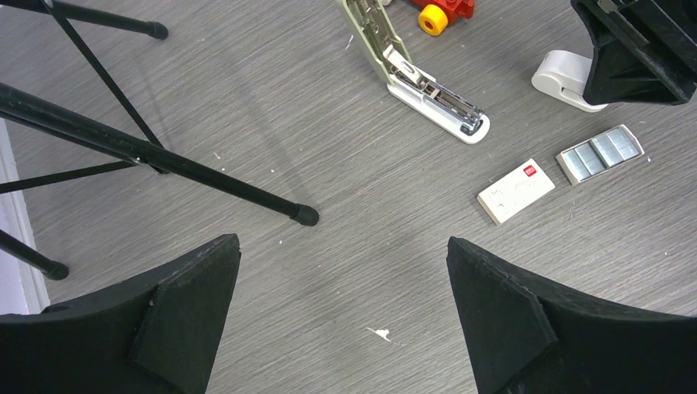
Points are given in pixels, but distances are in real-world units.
Operator: What is the direct line distance between pixel (451, 113) and pixel (357, 75)?
Robot: 10.7 cm
Operator: depth from camera for pixel (357, 75)
Robot: 36.2 cm
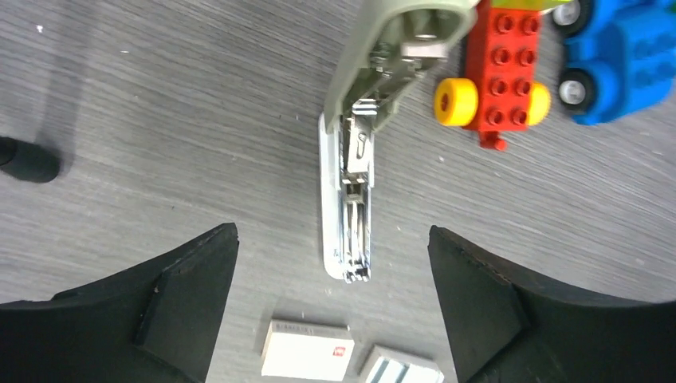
Operator: What is the direct line distance between pixel (35, 275) and pixel (206, 211)?
Robot: 9.8 cm
Operator: depth from camera for pixel (213, 161)
Robot: 19.4 cm
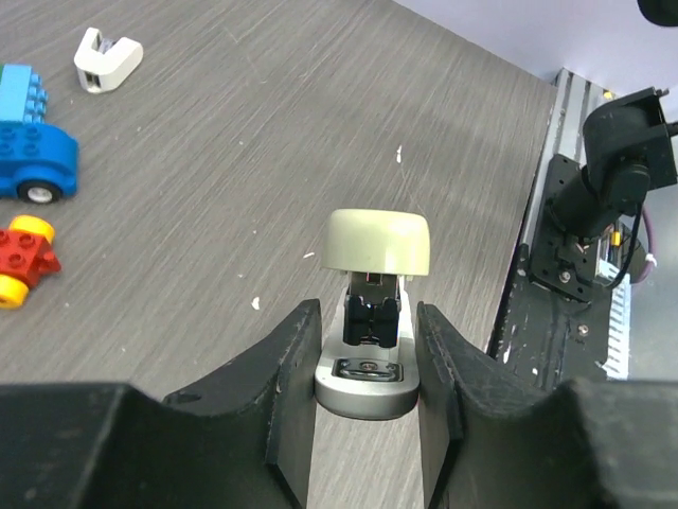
Operator: What is the direct line distance between pixel (525, 258) and pixel (219, 70)?
Robot: 37.9 cm
Operator: depth from camera for pixel (254, 165)
Robot: 44.2 cm
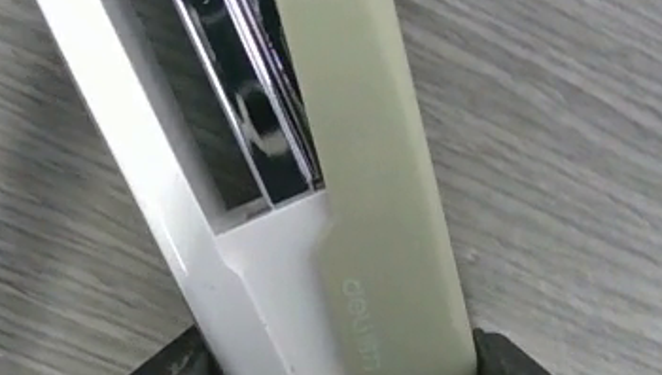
Operator: What is the direct line distance between pixel (445, 72) and pixel (549, 152)?
Robot: 2.4 cm
Operator: depth from camera for pixel (420, 146)
Robot: 11.7 cm
